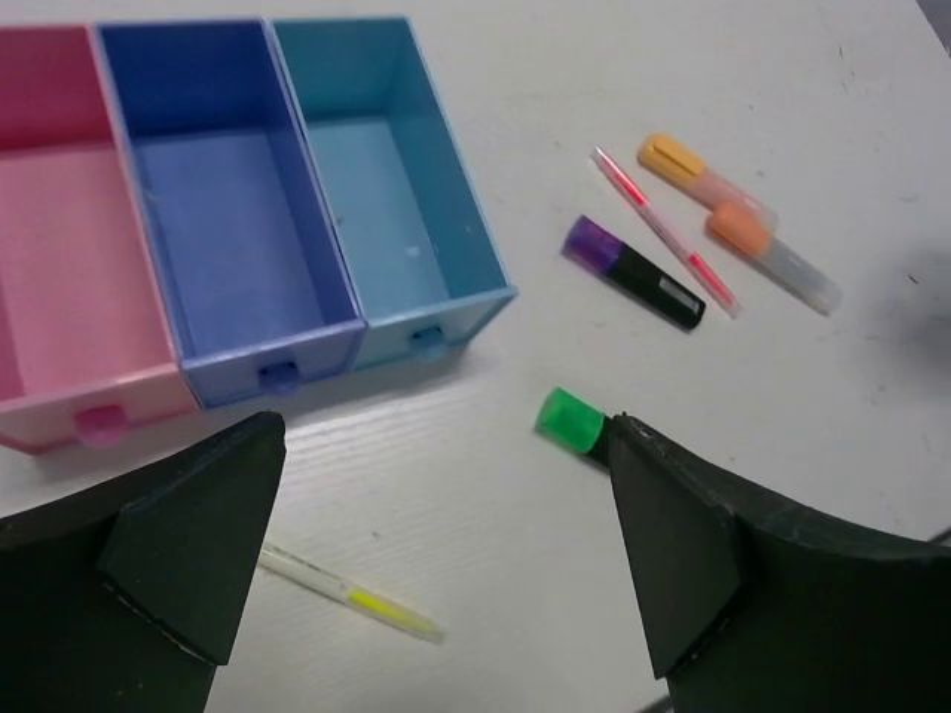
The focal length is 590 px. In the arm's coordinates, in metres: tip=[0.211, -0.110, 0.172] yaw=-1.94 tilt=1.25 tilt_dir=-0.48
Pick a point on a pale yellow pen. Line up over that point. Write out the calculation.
Pale yellow pen: at (278, 560)
Going straight down, the gripper lands at: (352, 500)
Gap right in the image ~ -0.033 m
Gap up in the image ~ -0.030 m
Image right, in the arm's axes = (cos(yaw), sin(yaw)) = (cos(-1.94), sin(-1.94)) = (-0.361, -0.933)
Image up, in the arm's axes = (-sin(yaw), cos(yaw)) = (0.933, -0.361)
Move = gap right * image right + gap up * image up = -0.033 * (-0.361, -0.933) + (-0.030) * (0.933, -0.361) = (-0.016, 0.042) m
New position = tip + move = (0.211, -0.110) + (-0.016, 0.042) = (0.195, -0.068) m
Length of the move = sqrt((-0.016)**2 + 0.042**2) = 0.045 m
Lined up already (within 0.02 m)? 0.045 >= 0.02, so no
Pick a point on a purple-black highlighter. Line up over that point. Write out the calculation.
Purple-black highlighter: at (592, 245)
Going straight down, the gripper lands at: (352, 500)
Gap right in the image ~ 0.136 m
Gap up in the image ~ 0.160 m
Image right, in the arm's axes = (cos(yaw), sin(yaw)) = (cos(-1.94), sin(-1.94)) = (-0.361, -0.933)
Image up, in the arm's axes = (-sin(yaw), cos(yaw)) = (0.933, -0.361)
Move = gap right * image right + gap up * image up = 0.136 * (-0.361, -0.933) + 0.160 * (0.933, -0.361) = (0.100, -0.185) m
New position = tip + move = (0.211, -0.110) + (0.100, -0.185) = (0.311, -0.295) m
Length of the move = sqrt(0.100**2 + (-0.185)**2) = 0.210 m
Lined up already (within 0.02 m)? 0.210 >= 0.02, so no
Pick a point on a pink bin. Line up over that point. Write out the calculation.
Pink bin: at (86, 355)
Going straight down, the gripper lands at: (352, 500)
Gap right in the image ~ -0.131 m
Gap up in the image ~ 0.061 m
Image right, in the arm's axes = (cos(yaw), sin(yaw)) = (cos(-1.94), sin(-1.94)) = (-0.361, -0.933)
Image up, in the arm's axes = (-sin(yaw), cos(yaw)) = (0.933, -0.361)
Move = gap right * image right + gap up * image up = -0.131 * (-0.361, -0.933) + 0.061 * (0.933, -0.361) = (0.104, 0.100) m
New position = tip + move = (0.211, -0.110) + (0.104, 0.100) = (0.315, -0.010) m
Length of the move = sqrt(0.104**2 + 0.100**2) = 0.144 m
Lined up already (within 0.02 m)? 0.144 >= 0.02, so no
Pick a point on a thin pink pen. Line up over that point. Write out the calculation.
Thin pink pen: at (688, 256)
Going straight down, the gripper lands at: (352, 500)
Gap right in the image ~ 0.219 m
Gap up in the image ~ 0.174 m
Image right, in the arm's axes = (cos(yaw), sin(yaw)) = (cos(-1.94), sin(-1.94)) = (-0.361, -0.933)
Image up, in the arm's axes = (-sin(yaw), cos(yaw)) = (0.933, -0.361)
Move = gap right * image right + gap up * image up = 0.219 * (-0.361, -0.933) + 0.174 * (0.933, -0.361) = (0.083, -0.267) m
New position = tip + move = (0.211, -0.110) + (0.083, -0.267) = (0.294, -0.377) m
Length of the move = sqrt(0.083**2 + (-0.267)**2) = 0.280 m
Lined up already (within 0.02 m)? 0.280 >= 0.02, so no
